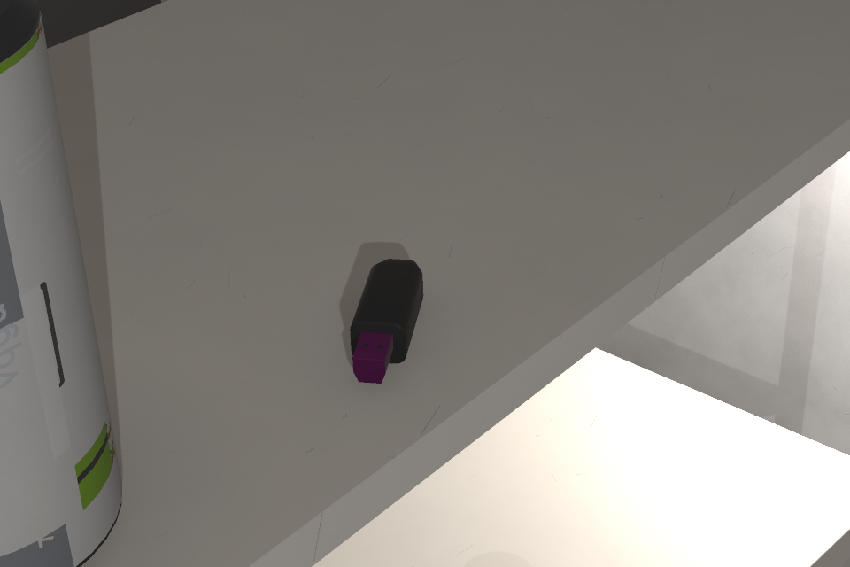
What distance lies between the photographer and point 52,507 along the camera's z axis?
30.8 cm

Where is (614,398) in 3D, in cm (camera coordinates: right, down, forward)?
(9.5, 5.7, 76.0)

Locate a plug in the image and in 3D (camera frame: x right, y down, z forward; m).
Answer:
(385, 318), at (-0.010, 0.009, 0.383)

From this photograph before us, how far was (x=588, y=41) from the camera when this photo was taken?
55.8 cm

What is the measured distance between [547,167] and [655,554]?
251 millimetres

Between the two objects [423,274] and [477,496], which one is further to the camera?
[477,496]

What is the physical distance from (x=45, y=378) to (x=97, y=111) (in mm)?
240

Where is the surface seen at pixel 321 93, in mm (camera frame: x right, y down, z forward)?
(-36, -66, 526)

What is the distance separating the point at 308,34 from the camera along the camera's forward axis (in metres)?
0.57

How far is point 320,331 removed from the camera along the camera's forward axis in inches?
15.78

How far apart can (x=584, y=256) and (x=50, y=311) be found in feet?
0.59

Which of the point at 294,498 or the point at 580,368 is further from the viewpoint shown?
the point at 580,368

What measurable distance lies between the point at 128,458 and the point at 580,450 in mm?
397

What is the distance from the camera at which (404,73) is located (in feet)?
1.77

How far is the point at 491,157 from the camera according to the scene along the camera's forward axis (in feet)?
1.58

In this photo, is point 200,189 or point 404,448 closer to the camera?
point 404,448

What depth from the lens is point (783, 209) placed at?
876mm

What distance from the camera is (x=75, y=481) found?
0.31m
